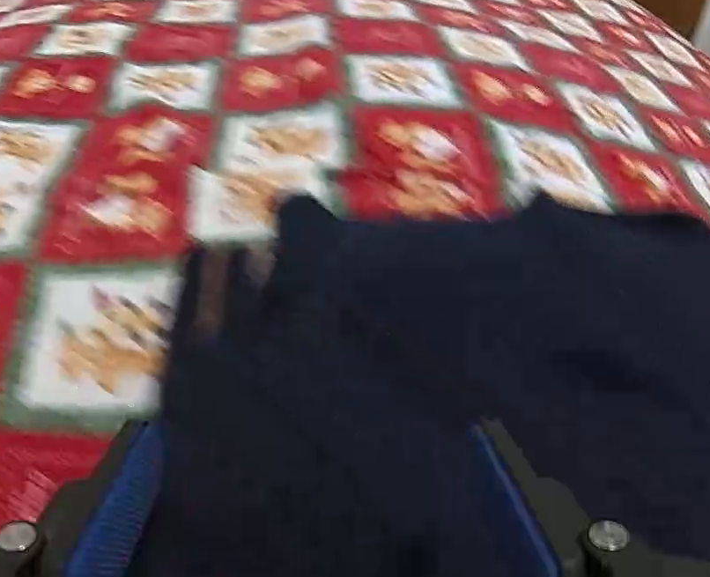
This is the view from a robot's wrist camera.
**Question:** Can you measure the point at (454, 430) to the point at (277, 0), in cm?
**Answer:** 53.5

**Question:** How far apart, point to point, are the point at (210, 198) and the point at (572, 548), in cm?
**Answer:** 26.4

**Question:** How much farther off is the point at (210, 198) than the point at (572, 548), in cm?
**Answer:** 22.0

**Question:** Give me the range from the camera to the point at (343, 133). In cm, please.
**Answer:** 34.5

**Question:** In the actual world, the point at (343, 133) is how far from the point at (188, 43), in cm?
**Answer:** 21.6

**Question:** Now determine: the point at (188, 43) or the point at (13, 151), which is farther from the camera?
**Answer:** point at (188, 43)

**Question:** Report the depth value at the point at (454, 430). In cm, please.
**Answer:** 17.3

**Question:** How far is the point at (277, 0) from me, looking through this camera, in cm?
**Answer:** 54.1

